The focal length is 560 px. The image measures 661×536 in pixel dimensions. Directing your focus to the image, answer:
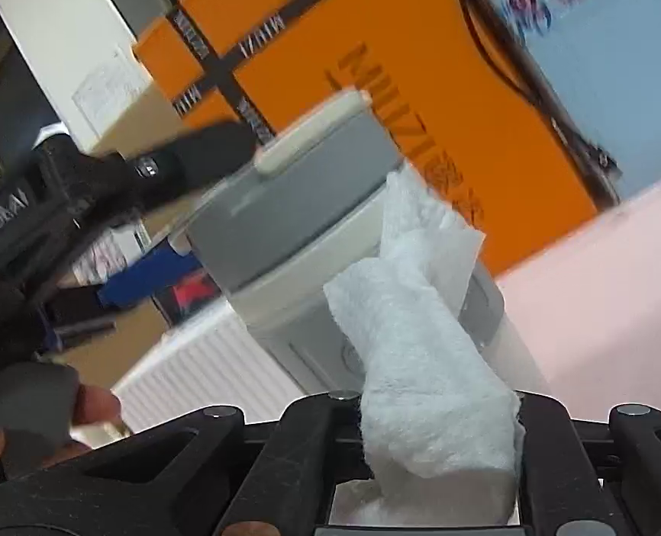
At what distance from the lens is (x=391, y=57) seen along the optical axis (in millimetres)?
343

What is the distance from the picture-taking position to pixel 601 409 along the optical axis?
0.200 metres

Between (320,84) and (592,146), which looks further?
(320,84)

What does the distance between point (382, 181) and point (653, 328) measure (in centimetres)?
14.0

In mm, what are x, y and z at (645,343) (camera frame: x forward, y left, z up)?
(211, -130, -33)

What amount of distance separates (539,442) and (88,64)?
7.161ft

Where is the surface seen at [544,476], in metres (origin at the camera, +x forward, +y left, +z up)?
(0.067, -0.027, -0.028)

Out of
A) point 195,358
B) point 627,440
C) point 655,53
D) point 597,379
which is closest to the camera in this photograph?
point 627,440

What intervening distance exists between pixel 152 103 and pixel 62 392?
13.99 inches

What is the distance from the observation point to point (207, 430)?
0.087 meters

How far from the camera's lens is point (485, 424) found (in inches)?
3.22

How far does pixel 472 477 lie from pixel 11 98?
127.88 inches

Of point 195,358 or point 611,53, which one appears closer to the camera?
point 611,53

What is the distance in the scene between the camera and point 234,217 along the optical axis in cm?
16.9

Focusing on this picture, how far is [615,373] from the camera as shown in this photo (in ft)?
0.691

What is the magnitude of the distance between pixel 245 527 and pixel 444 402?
3.8 cm

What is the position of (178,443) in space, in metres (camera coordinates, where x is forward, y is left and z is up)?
(0.085, 0.024, -0.028)

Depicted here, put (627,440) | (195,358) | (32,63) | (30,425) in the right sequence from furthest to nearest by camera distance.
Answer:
(32,63) → (195,358) → (30,425) → (627,440)

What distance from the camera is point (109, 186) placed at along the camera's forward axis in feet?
0.459

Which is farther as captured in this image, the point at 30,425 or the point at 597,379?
the point at 597,379

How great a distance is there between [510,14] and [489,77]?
0.043 metres

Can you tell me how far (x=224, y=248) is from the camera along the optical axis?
174 mm

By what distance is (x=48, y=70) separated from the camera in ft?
6.415
